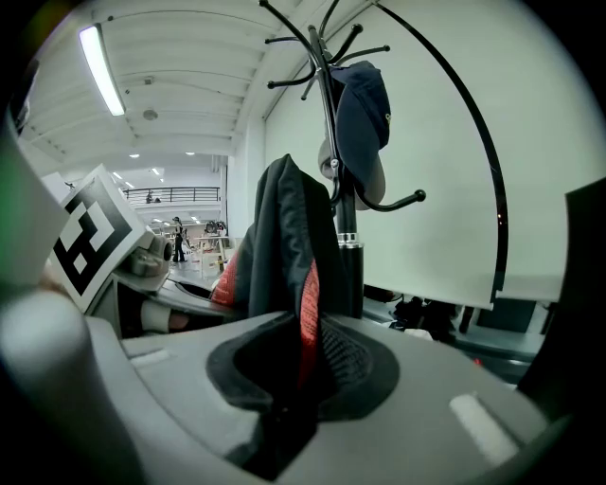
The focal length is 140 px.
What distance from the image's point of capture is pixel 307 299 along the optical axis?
0.315ft

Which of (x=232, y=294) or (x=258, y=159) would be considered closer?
(x=232, y=294)

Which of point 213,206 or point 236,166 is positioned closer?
point 236,166

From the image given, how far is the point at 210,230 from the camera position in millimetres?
2634

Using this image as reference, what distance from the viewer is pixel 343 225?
0.717 feet

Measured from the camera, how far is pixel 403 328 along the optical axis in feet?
1.71

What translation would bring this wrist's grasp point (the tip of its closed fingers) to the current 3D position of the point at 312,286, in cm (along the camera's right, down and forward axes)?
(1.3, -2.1, -0.7)

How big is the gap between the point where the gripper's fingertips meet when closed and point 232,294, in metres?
0.06

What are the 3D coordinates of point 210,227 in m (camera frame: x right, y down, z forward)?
(-1.933, -0.280, 2.650)

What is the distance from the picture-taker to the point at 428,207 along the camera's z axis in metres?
0.38

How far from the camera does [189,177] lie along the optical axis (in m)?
5.46

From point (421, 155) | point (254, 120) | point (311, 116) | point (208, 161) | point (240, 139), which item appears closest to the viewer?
point (421, 155)

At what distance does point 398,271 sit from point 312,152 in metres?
0.83

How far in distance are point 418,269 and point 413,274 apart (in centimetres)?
2.5

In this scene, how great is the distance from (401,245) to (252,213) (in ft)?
4.78

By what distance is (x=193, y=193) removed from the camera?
227.93 inches

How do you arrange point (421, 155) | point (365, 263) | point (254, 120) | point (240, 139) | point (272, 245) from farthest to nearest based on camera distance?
point (240, 139), point (254, 120), point (365, 263), point (421, 155), point (272, 245)

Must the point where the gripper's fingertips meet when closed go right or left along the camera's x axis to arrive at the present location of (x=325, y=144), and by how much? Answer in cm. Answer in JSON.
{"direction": "right", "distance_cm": 5.7}

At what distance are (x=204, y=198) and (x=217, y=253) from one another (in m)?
5.39

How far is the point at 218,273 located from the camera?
2519 millimetres

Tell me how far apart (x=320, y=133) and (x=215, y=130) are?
7.704 feet

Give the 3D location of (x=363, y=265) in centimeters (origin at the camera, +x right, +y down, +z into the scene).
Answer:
(9.4, 3.9, 21.8)

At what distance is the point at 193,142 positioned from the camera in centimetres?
187.9

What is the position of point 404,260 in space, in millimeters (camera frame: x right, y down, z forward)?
(371, 69, 462)

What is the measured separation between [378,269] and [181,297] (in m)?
0.62

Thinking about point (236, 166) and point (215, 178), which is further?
point (215, 178)

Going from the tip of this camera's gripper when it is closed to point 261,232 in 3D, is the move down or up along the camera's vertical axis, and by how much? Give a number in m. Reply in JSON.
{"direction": "up", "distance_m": 0.060}
